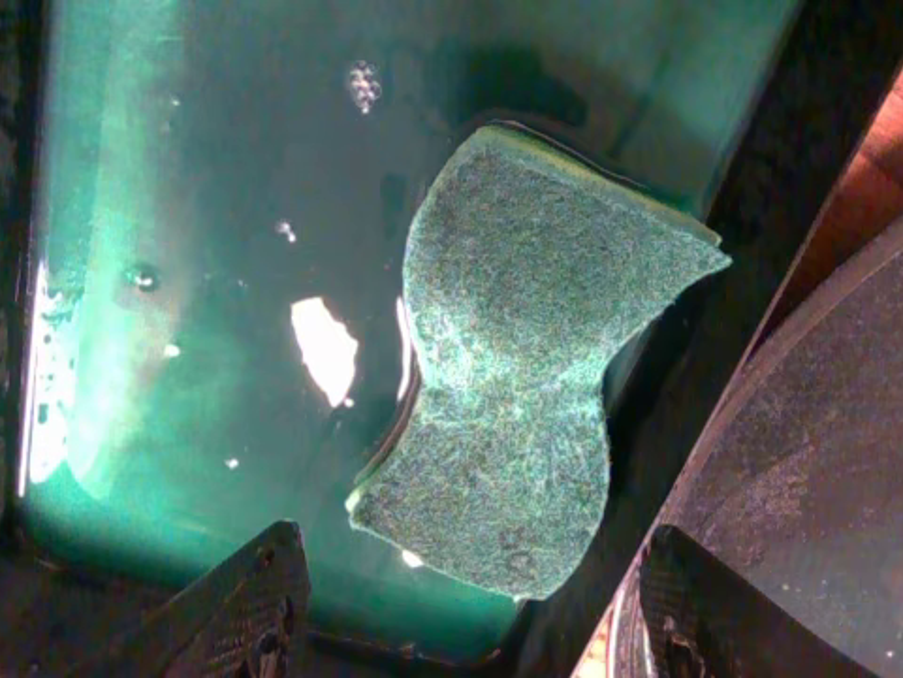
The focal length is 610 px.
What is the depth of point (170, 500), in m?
0.199
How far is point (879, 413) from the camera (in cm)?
18.8
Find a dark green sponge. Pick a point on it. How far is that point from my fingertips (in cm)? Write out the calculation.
Where the fingertips would meet: at (469, 556), depth ~ 9.5 cm
Dark green sponge: at (525, 358), depth ~ 15.2 cm
Forward = object depth - fingertip depth = 15.2 - 9.5 = 5.7 cm
Right of the fingertips ~ 1.3 cm
Down from the fingertips ~ -2.9 cm
Distance = sqrt(forward**2 + right**2 + down**2) = sqrt(5.7**2 + 1.3**2 + (-2.9)**2) = 6.5 cm
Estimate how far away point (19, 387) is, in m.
0.178
